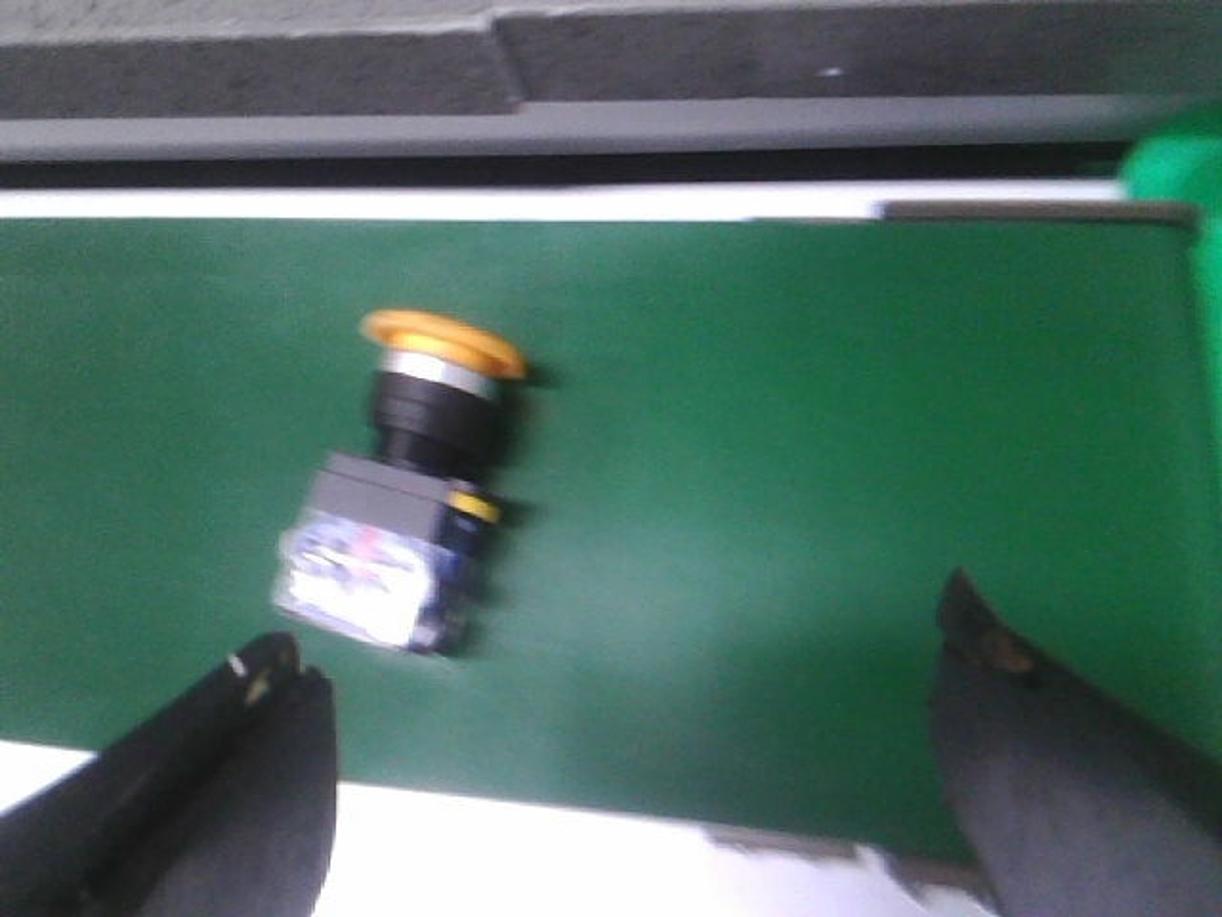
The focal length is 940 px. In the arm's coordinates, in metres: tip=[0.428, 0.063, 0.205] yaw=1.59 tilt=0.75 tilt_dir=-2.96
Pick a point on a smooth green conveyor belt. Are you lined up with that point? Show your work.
Smooth green conveyor belt: pixel (787, 421)
Going straight down, the gripper lands at: (699, 746)
Error right in the picture ≈ 0.027 m
Error up in the picture ≈ 0.075 m
Picture right, in the arm's axes = (cos(yaw), sin(yaw)) = (cos(1.59), sin(1.59)) = (-0.019, 1.000)
Picture up, in the arm's axes = (-sin(yaw), cos(yaw)) = (-1.000, -0.019)
Move = error right * picture right + error up * picture up = 0.027 * (-0.019, 1.000) + 0.075 * (-1.000, -0.019) = (-0.076, 0.026) m
New position = tip + move = (0.428, 0.063) + (-0.076, 0.026) = (0.352, 0.089) m
Distance to move = sqrt((-0.076)^2 + 0.026^2) = 0.080 m
Lined up (within 0.02 m)? 0.080 >= 0.02, so no
